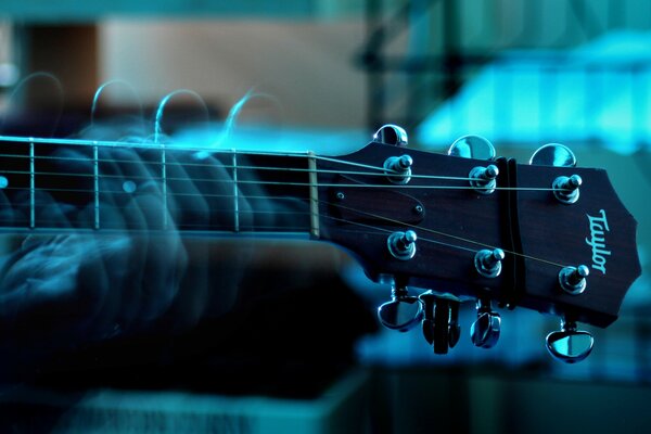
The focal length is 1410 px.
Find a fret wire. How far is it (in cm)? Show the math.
Pixel: (32, 188)
Opposite edges: (30, 142), (33, 227)
Apparent size = √((33 − 30)² + (227 − 142)²) = 85 px
Actual size ≈ 4.6 cm
Depth = focal length × actual size ÷ apparent size = 1410 × 4.6 ÷ 85 = 76.3 cm
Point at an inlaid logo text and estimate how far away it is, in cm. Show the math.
Pixel: (598, 240)
Opposite edges: (599, 209), (599, 270)
Apparent size = 270 − 209 = 61 px
Actual size ≈ 3.4 cm
Depth = focal length × actual size ÷ apparent size = 1410 × 3.4 ÷ 61 = 78.6 cm
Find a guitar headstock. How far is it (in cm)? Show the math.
Pixel: (481, 237)
Opposite edges: (318, 195), (639, 273)
Apparent size = √((639 − 318)² + (273 − 195)²) = 330 px
Actual size ≈ 18.1 cm
Depth = focal length × actual size ÷ apparent size = 1410 × 18.1 ÷ 330 = 77.3 cm
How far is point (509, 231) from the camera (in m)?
0.772
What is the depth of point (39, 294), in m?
0.888
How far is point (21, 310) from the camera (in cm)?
91.6
